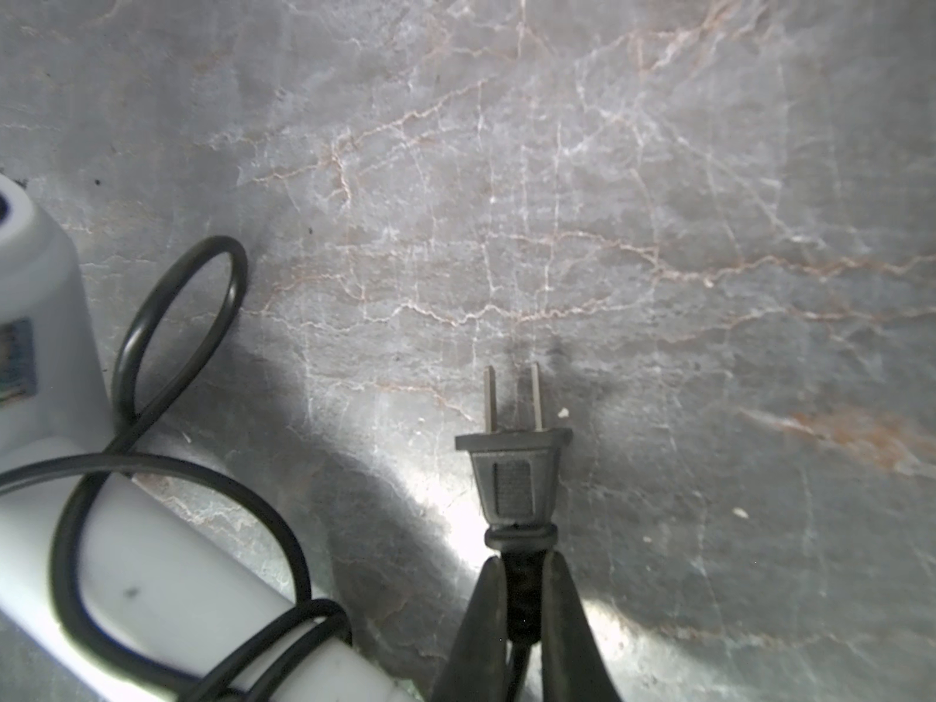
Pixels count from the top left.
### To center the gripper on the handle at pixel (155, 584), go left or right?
Left.

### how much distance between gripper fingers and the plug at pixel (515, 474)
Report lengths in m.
Looks like 0.024 m.

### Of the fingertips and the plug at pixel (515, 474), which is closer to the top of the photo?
The plug at pixel (515, 474) is nearer the top of the photo than the fingertips.

